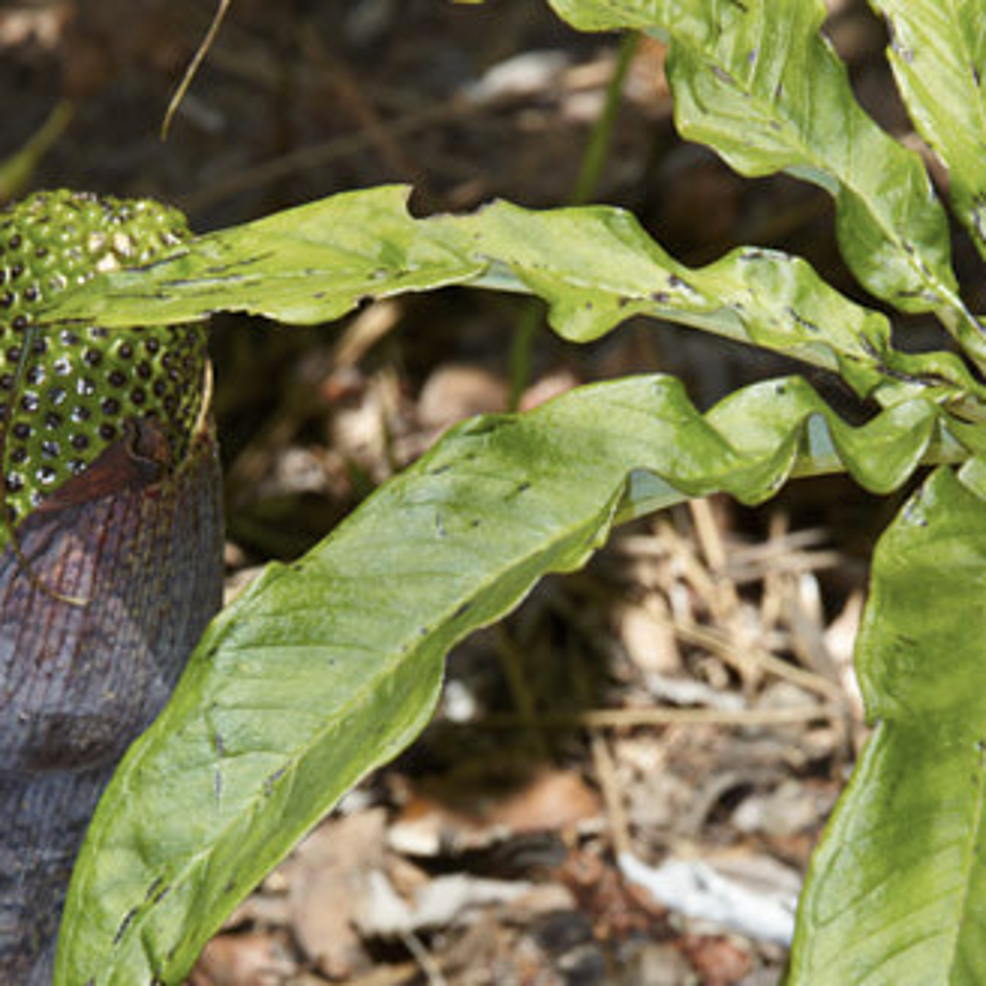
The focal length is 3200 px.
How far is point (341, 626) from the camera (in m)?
0.51
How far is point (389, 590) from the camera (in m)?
0.51
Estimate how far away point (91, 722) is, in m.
0.58
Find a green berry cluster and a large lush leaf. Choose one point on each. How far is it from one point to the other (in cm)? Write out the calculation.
Green berry cluster: at (28, 407), depth ≈ 56.0 cm
Large lush leaf: at (503, 257), depth ≈ 53.0 cm
Difference in the image plane ≈ 8.5 cm
Depth difference = 56.0 - 53.0 = 3.0 cm
Total distance = sqrt(difference in the image plane^2 + depth difference^2) = sqrt(8.5^2 + 3.0^2) = 9.0 cm
